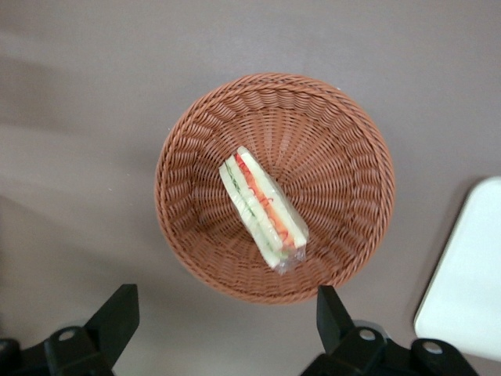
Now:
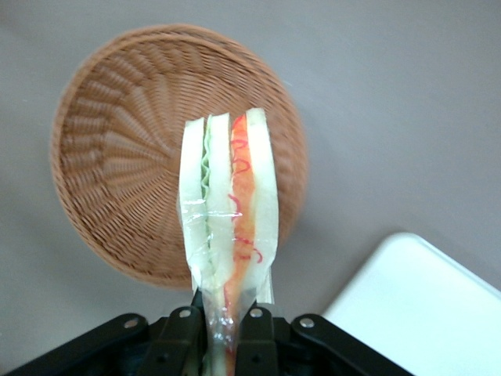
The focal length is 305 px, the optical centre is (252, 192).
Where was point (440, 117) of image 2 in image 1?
[486, 67]
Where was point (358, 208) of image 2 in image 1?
[435, 173]
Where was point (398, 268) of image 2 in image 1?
[488, 210]
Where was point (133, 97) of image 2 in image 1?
[206, 151]
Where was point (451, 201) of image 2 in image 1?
out of view
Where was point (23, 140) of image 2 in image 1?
[120, 223]
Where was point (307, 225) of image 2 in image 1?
[394, 204]
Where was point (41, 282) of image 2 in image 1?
[177, 335]
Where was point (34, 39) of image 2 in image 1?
[101, 134]
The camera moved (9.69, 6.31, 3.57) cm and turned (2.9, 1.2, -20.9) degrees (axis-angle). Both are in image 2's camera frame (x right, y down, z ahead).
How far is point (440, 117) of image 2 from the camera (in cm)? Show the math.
In image 1: (486, 67)
Lens distortion: small
Corrected for the turn = (486, 67) rotated by (-2.9, -1.2, 20.9) degrees = (499, 173)
Shift in x = 499 - 440 = 59 px
Pixels from centre = 499 - 252 = 247 px
Depth = (focal length * move right - pixels from centre * move ahead) / shift = (305 * 9.69 - 247 * 3.57) / 59 = (2955.45 - 881.79) / 59 = 2073.66 / 59 = 35.1 cm
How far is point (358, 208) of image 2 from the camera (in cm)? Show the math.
In image 1: (435, 173)
Lens distortion: small
Corrected for the turn = (435, 173) rotated by (-2.9, -1.2, 20.9) degrees = (419, 253)
Shift in x = 419 - 358 = 61 px
Pixels from centre = 419 - 252 = 167 px
Depth = (focal length * move right - pixels from centre * move ahead) / shift = (305 * 9.69 - 167 * 3.57) / 61 = (2955.45 - 596.19) / 61 = 2359.26 / 61 = 38.7 cm
